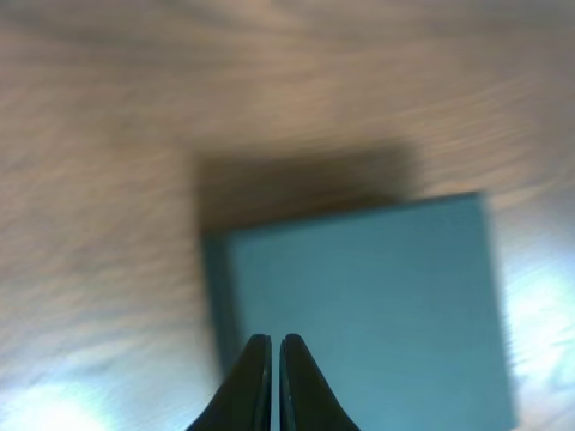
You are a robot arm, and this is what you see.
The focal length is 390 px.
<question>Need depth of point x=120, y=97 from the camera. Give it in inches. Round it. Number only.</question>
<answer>11</answer>
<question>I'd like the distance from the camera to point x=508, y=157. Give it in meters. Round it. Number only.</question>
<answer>0.43</answer>
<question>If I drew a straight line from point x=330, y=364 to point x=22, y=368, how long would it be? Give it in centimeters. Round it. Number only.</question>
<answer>19</answer>
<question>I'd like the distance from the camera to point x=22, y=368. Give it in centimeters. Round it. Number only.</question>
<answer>24</answer>
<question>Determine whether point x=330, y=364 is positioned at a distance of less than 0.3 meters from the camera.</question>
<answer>Yes.</answer>
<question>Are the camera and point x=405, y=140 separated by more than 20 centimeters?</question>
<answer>Yes.</answer>
